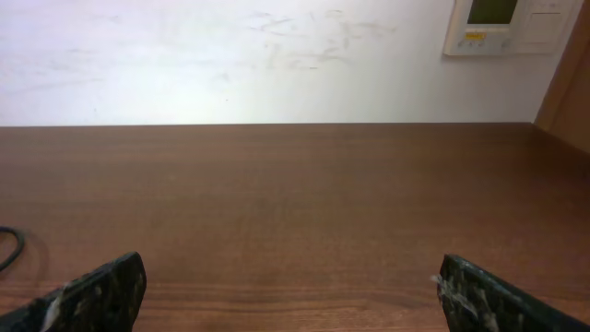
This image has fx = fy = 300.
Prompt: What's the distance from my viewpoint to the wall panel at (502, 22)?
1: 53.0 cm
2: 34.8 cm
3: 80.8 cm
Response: 1

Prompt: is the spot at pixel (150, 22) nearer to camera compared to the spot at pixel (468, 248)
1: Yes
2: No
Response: 2

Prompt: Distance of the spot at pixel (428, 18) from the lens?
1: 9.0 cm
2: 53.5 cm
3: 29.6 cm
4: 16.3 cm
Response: 2

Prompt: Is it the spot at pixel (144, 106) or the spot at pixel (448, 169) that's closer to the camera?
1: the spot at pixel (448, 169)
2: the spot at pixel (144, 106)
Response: 1

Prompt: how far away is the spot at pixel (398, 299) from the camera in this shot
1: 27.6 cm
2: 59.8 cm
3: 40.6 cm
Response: 1

